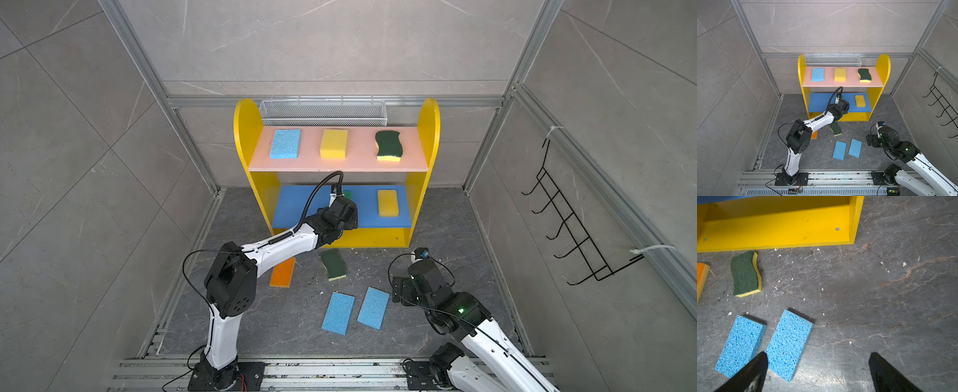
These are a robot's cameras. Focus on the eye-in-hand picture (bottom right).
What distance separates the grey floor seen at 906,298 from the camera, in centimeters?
~24.9 centimeters

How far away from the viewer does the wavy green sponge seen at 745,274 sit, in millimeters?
~271 millimeters

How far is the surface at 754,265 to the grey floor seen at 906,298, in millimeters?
~378 millimeters

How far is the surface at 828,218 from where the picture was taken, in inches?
~11.7 inches

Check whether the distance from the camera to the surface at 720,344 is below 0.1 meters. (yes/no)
no

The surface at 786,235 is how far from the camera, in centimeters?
~30.0 centimeters

